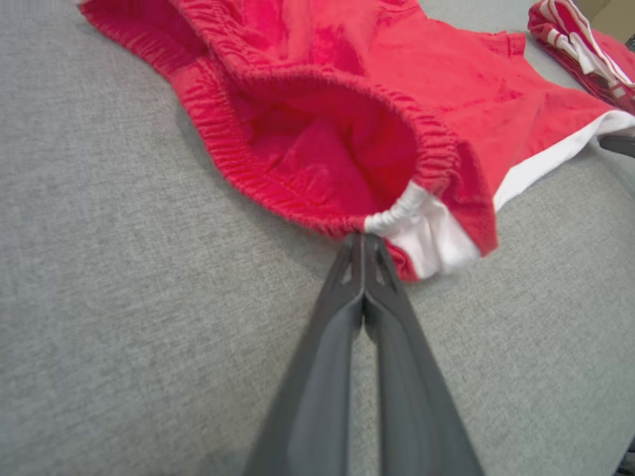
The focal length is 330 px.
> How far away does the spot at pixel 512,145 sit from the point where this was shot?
About 6.6 inches.
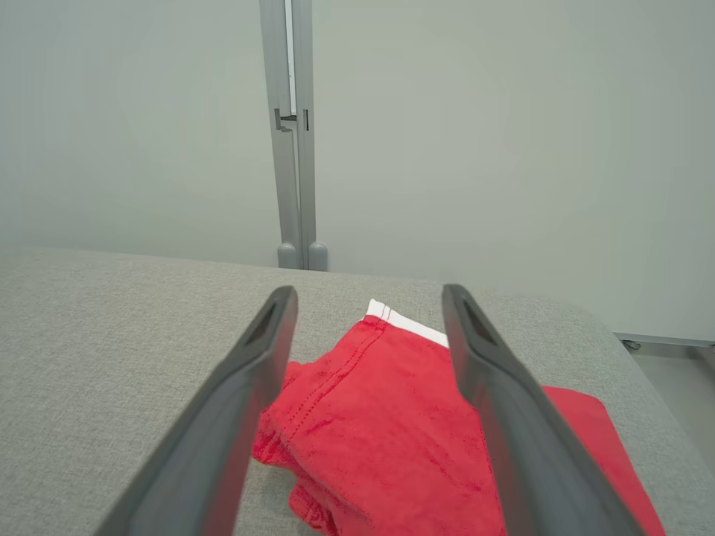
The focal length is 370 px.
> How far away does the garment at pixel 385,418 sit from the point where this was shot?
About 7.2 inches.
